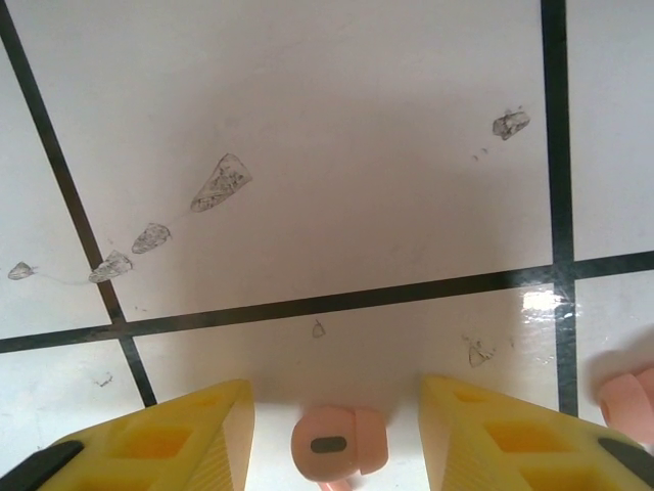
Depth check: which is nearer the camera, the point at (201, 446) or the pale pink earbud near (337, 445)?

The point at (201, 446), it seems.

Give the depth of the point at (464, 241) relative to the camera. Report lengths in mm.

Depth: 80 mm.

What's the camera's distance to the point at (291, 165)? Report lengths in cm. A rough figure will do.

The depth is 8 cm.

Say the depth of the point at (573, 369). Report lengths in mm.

I'd say 86 mm.

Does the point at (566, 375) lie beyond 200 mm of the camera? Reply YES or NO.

NO.

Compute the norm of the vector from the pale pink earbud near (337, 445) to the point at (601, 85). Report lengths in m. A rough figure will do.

0.09 m or so.

